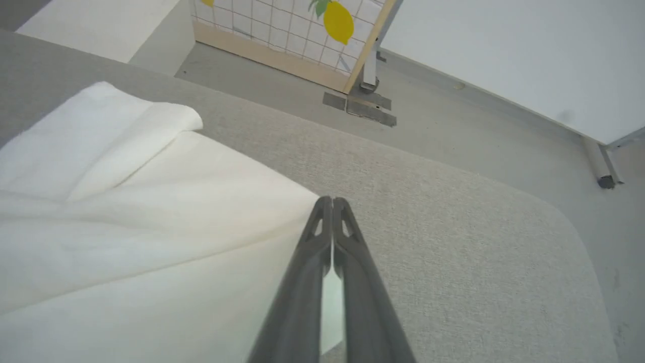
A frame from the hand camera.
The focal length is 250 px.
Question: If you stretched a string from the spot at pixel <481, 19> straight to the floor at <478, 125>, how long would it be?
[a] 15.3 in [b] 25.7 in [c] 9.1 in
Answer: a

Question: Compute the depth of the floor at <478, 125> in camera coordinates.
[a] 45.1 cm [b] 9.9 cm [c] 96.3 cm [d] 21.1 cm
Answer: c

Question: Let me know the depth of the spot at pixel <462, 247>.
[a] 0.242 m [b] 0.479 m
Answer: a

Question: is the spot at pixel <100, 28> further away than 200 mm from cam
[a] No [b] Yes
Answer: b

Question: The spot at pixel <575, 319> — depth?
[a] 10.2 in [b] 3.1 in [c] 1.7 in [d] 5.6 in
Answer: a

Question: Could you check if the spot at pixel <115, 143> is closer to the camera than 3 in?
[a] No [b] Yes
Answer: a

